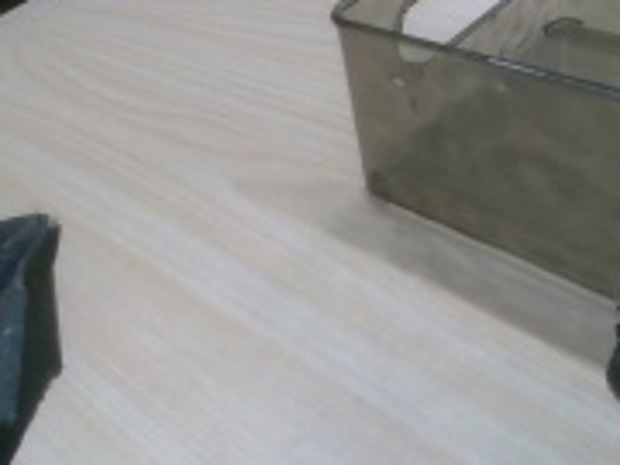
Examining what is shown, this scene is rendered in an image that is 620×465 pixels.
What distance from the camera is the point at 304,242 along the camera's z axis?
0.281m

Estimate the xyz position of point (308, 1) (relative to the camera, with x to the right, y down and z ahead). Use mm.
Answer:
(-1, -133, 427)

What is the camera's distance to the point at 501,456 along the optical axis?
208 mm

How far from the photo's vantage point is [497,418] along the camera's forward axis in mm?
217

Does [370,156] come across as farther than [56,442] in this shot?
Yes

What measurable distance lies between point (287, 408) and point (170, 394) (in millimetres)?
39

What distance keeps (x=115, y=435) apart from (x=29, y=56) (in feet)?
0.948

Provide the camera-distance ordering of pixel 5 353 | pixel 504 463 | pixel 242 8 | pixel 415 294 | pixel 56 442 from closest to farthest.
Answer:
1. pixel 5 353
2. pixel 504 463
3. pixel 56 442
4. pixel 415 294
5. pixel 242 8

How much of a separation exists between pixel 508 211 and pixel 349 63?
0.232 ft

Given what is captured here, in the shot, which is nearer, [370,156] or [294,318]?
[294,318]

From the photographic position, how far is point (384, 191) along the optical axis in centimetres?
28.6

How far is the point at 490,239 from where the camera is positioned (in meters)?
0.259

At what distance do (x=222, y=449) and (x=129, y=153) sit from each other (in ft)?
0.554

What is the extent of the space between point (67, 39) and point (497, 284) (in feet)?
1.047

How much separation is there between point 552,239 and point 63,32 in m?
0.340

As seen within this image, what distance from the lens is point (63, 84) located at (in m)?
0.407

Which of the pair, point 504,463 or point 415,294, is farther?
point 415,294

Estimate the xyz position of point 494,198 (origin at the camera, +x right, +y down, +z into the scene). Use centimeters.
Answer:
(5.9, -1.1, 24.4)

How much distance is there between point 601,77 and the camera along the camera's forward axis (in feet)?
1.063

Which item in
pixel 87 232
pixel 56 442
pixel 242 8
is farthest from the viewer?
pixel 242 8

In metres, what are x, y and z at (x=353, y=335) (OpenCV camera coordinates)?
(0.014, 0.033, 0.247)

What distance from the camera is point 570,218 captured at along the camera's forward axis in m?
0.226

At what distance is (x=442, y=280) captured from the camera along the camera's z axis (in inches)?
10.13
